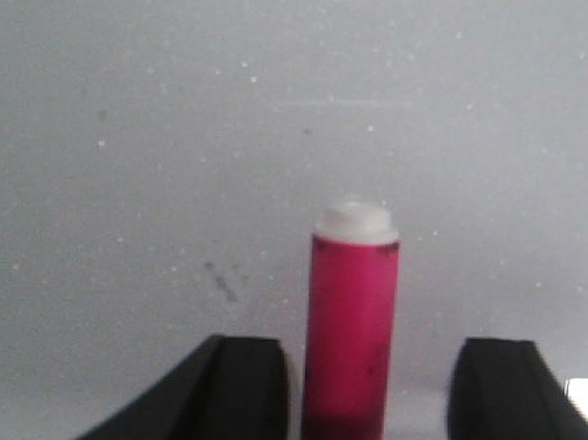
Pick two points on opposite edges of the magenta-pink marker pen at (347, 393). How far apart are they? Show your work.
Physical size ≈ 1.5 cm
Edge pixels: (304, 391), (384, 396)
Apparent size = √((384 − 304)² + (396 − 391)²) = 80 px
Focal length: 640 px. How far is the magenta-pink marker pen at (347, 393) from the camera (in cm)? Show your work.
Depth = focal length × physical size / apparent size = 640 × 1.5 / 80 = 12.0 cm
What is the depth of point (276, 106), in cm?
12.3
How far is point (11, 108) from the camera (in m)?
0.123
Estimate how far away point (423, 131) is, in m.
0.124
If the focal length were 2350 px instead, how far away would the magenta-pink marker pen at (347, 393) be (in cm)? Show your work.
Depth = focal length × physical size / apparent size = 2350 × 1.5 / 80 = 44.1 cm
